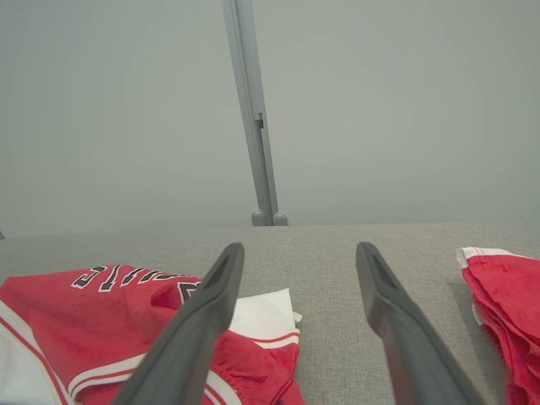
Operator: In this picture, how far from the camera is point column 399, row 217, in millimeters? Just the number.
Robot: 704
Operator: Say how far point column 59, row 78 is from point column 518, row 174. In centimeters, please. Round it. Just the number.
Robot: 114
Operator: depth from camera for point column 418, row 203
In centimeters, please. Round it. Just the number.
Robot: 68
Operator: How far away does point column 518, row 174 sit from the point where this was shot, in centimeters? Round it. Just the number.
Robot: 59
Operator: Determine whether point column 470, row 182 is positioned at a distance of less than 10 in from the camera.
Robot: no
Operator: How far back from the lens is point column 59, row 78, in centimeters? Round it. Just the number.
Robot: 75
